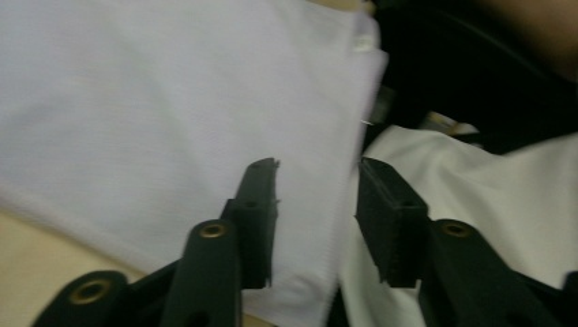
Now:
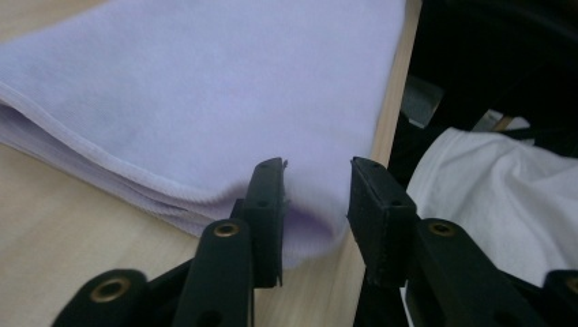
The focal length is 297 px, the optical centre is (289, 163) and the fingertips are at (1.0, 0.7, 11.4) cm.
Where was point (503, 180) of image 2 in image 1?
[438, 173]
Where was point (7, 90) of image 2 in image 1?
out of view
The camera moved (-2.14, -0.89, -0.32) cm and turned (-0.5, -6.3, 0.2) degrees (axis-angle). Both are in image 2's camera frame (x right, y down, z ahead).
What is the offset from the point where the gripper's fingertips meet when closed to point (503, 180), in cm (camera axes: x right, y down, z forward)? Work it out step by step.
Same point in image 1: (438, 173)
Lens distortion: small, but the point shifts too little to triangulate reliably
Estimated depth ≈ 25.9 cm
Right of the camera ≈ 18.9 cm
Down from the camera ≈ 1.5 cm
From the fingertips = (right, down, depth) - fingertips = (18.9, 1.5, 25.9) - (1.0, 0.7, 11.4) = (17.9, 0.8, 14.5) cm
Is that point where the fingertips would close? no
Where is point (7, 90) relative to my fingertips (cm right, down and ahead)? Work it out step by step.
Same point in image 1: out of view, so can't triangulate
Estimated depth ≈ 11.8 cm
Right of the camera = (x - centre x) * depth / focal length = (7 - 289) * 11.8 / 297 = -11.2 cm
Down from the camera = (y - centre y) * depth / focal length = (90 - 163) * 11.8 / 297 = -2.9 cm
From the fingertips = (right, down, depth) - fingertips = (-11.2, -2.9, 11.8) - (1.0, 0.7, 11.4) = (-12.2, -3.6, 0.4) cm
Is that point where the fingertips would close? no
